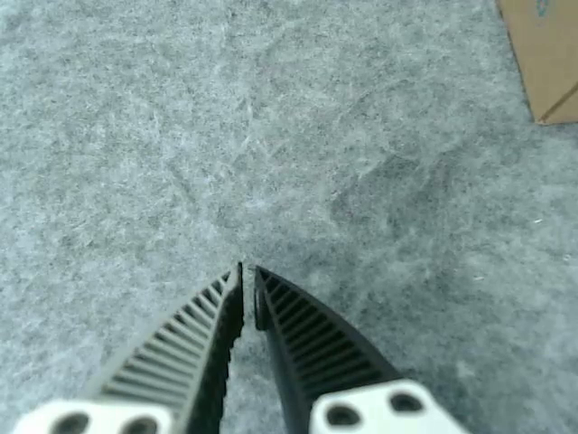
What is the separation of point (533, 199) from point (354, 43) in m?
0.10

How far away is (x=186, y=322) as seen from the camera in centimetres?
10.2

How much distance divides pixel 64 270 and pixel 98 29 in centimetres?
11.2

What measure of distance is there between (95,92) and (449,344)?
6.92 inches

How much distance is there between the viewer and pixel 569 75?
0.468ft

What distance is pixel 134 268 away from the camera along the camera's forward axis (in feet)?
0.51

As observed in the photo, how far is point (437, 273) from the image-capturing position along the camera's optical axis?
0.15 m

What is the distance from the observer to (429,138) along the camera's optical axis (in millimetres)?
166

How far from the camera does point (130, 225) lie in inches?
6.35

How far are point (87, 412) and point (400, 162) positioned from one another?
0.443ft

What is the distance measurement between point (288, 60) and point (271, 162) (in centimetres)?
5.0

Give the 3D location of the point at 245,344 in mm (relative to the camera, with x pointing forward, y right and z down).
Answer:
(146, -15, 45)

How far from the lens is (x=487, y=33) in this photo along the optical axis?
0.18 meters

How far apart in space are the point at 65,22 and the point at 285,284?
0.552 feet

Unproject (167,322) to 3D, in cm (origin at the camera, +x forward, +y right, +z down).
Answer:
(10.0, -3.0, 2.5)

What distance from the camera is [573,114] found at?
0.16 m

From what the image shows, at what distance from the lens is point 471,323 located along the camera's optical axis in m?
0.14

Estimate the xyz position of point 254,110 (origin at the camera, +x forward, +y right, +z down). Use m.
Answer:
(0.173, -0.014, -0.046)
